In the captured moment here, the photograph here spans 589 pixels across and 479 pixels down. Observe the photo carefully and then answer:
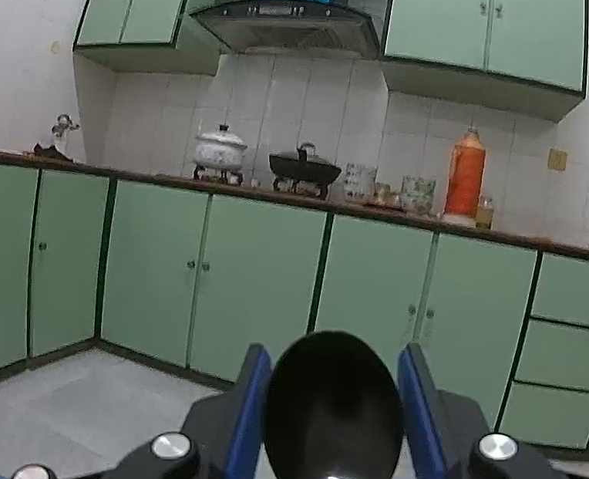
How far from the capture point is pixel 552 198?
1899 millimetres

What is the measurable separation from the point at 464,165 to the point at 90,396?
1.54 meters

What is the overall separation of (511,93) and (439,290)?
0.85 m

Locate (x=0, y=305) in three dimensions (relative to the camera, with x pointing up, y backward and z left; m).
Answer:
(-0.214, -1.366, 0.995)

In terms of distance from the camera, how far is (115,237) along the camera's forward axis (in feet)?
6.25

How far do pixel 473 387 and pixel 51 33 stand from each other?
2.39 metres

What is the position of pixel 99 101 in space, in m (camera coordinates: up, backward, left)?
(0.759, -2.400, 1.093)

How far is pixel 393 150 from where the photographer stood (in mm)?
2101

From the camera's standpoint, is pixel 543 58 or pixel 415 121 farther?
pixel 415 121

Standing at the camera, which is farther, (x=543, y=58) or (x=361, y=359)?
(x=543, y=58)

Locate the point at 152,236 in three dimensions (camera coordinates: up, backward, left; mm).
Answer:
(13, -1848, 571)

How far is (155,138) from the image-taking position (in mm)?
2454

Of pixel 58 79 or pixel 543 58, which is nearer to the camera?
pixel 543 58

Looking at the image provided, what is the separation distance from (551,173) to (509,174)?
20.0cm

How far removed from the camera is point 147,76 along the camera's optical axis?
2.47 metres

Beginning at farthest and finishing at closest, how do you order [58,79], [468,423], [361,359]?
1. [58,79]
2. [361,359]
3. [468,423]

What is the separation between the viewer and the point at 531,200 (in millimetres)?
1928

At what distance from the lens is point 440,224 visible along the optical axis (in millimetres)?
1520

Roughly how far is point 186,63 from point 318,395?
2354 millimetres

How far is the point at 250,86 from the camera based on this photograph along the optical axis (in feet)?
7.53

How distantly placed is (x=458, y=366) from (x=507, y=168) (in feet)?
3.15

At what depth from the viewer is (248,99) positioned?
2298 mm

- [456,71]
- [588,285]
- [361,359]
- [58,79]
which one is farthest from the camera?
[58,79]
